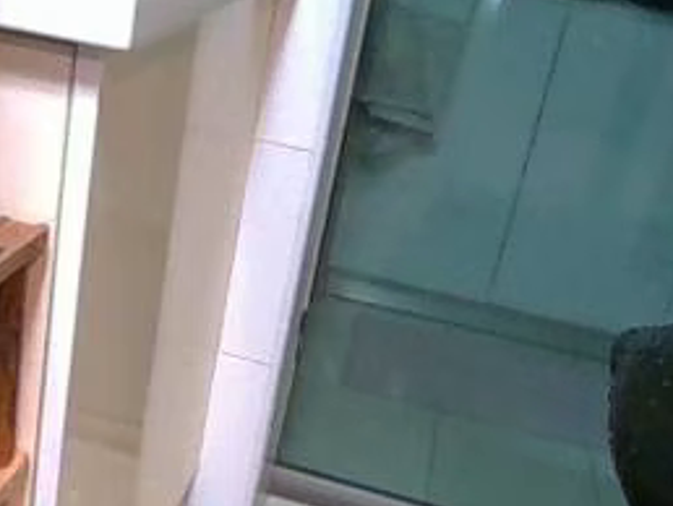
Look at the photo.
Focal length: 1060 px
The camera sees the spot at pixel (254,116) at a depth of 1060 millimeters.
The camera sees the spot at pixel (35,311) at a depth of 685 millimeters.
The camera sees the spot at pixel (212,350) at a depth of 1135 millimeters.
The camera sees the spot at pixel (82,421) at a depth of 766 millimeters.
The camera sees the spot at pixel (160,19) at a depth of 669 millimeters.
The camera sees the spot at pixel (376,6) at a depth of 1225 millimeters.
